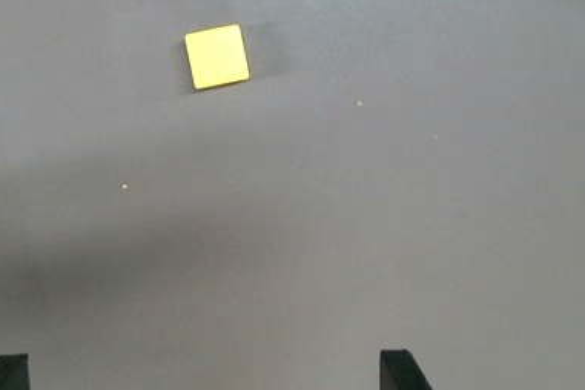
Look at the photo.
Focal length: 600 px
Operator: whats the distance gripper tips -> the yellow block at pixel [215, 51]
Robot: Roughly 39.1 centimetres
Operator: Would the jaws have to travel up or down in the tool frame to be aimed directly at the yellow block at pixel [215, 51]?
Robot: Up
